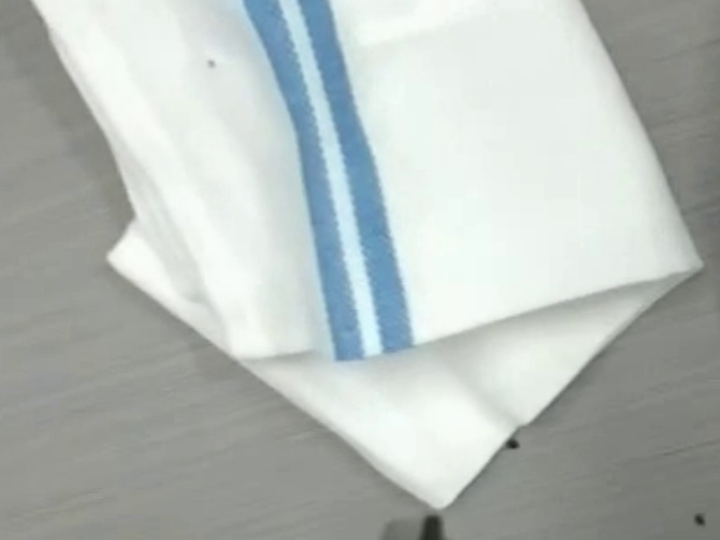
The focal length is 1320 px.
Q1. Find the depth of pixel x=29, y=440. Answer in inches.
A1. 19.4 in

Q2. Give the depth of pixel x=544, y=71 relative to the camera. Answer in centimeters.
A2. 38.3 cm

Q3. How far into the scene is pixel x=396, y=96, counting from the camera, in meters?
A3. 0.384 m

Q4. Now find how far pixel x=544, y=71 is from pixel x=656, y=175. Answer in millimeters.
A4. 48 mm

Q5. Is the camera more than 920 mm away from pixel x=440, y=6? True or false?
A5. false

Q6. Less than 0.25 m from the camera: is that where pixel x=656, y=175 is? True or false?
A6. false

